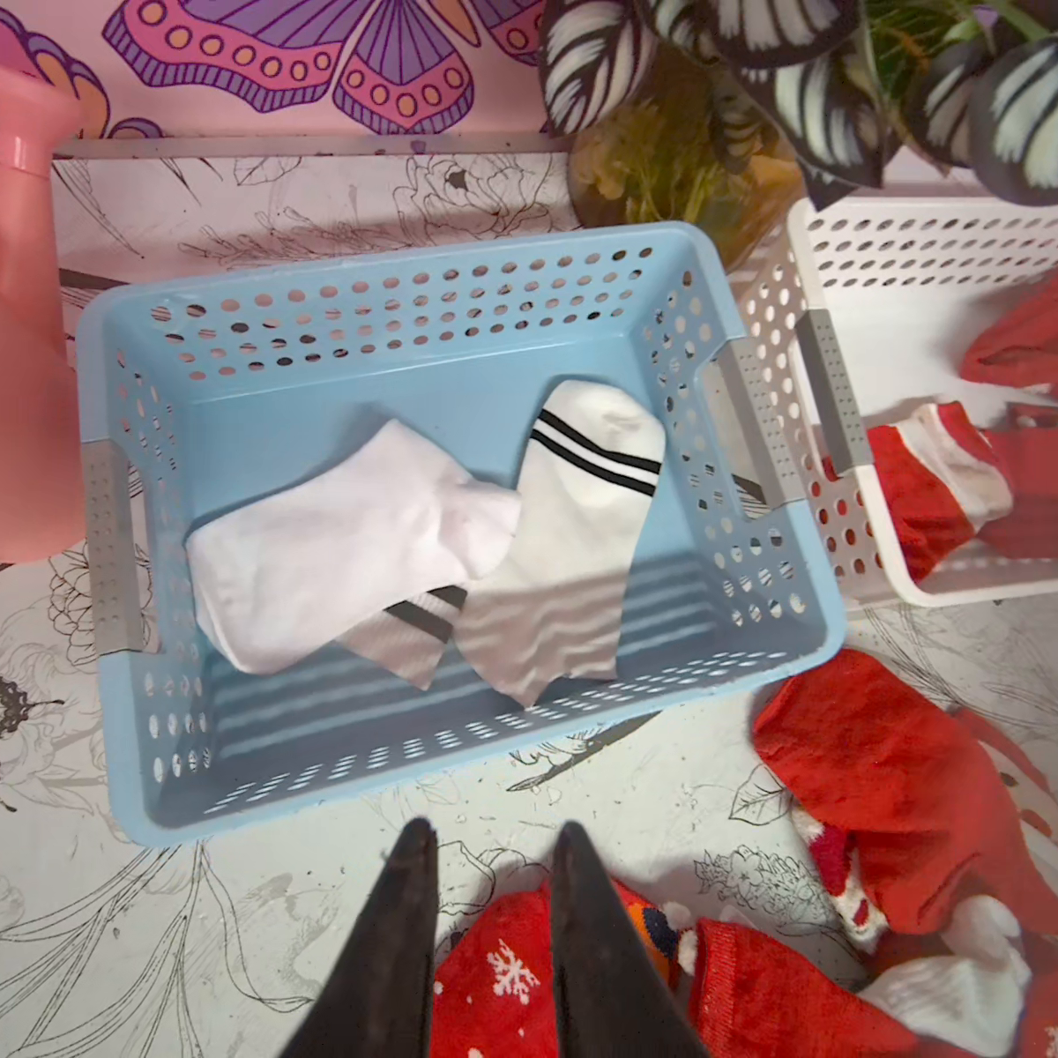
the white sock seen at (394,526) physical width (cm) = 8
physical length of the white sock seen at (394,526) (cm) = 15
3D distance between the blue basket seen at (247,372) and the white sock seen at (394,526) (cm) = 11
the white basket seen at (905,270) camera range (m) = 0.38
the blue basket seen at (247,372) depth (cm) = 32
